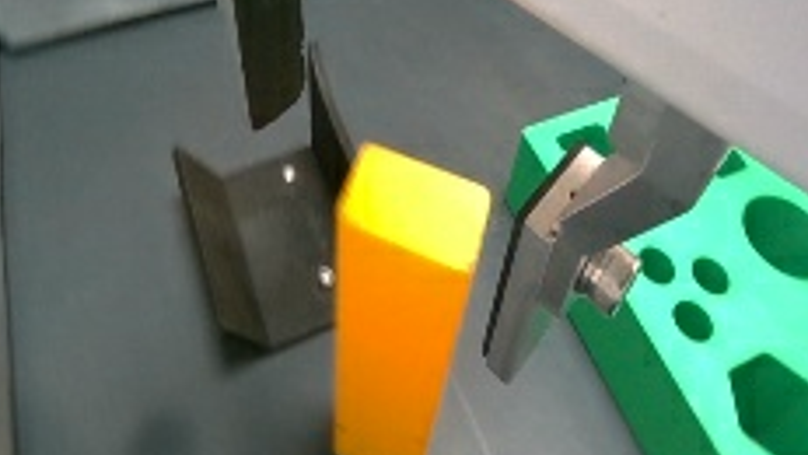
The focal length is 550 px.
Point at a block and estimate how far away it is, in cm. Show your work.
Pixel: (400, 302)
Opposite edges: (337, 302), (455, 333)
Span in the image = √((455 − 337)² + (333 − 302)²) = 122 px
Actual span ≈ 4.8 cm
Depth = focal length × actual span / span in the image = 550 × 4.8 / 122 = 21.6 cm
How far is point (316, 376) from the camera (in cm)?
33.7
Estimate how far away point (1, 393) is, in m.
0.307
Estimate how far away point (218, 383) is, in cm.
33.3
